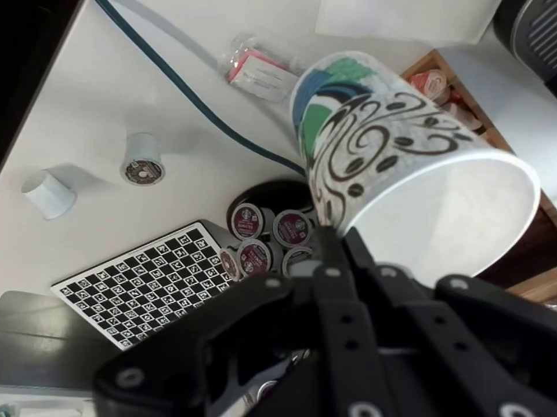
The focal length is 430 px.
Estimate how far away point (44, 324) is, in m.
0.85
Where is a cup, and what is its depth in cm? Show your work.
Position in the image: (436, 194)
Edge pixels: (290, 101), (506, 251)
Apparent span = √((506 − 290)² + (251 − 101)²) = 263 px
True span ≈ 12.6 cm
Depth = focal length × true span ÷ apparent span = 430 × 12.6 ÷ 263 = 20.6 cm
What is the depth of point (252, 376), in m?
0.12
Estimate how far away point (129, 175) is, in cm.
48.5
